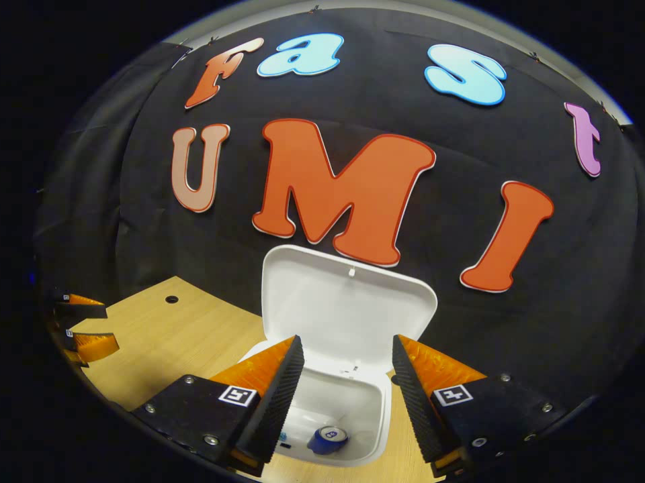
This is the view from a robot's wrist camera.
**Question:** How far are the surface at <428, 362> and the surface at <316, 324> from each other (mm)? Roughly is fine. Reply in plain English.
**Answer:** It comes to 161mm.

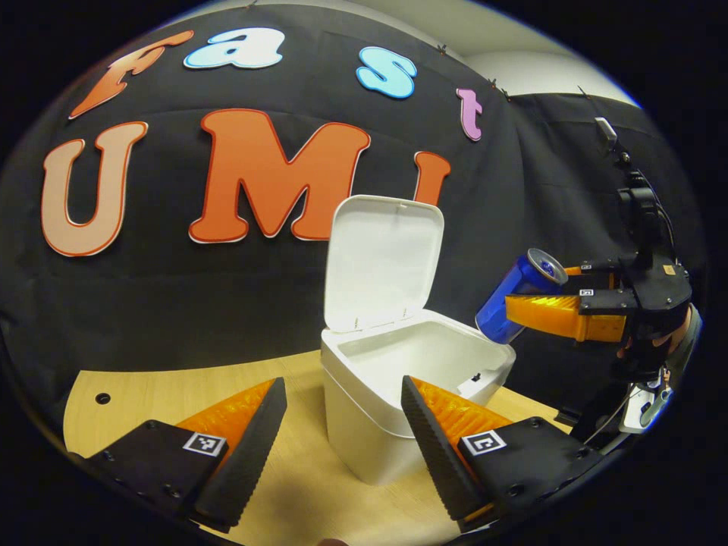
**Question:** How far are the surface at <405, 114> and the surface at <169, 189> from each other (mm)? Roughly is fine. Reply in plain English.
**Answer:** It comes to 603mm.

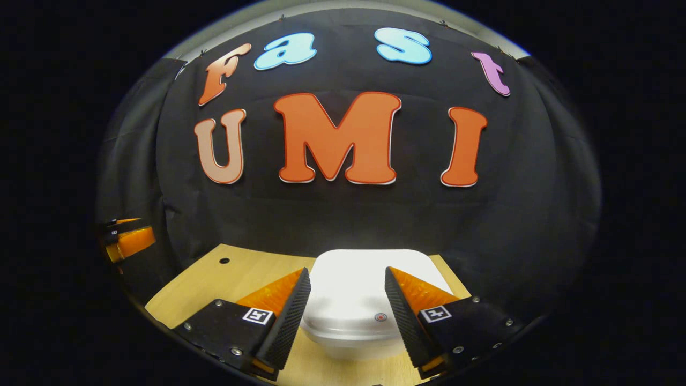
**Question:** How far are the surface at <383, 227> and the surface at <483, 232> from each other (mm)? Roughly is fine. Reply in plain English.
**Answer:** It comes to 462mm.

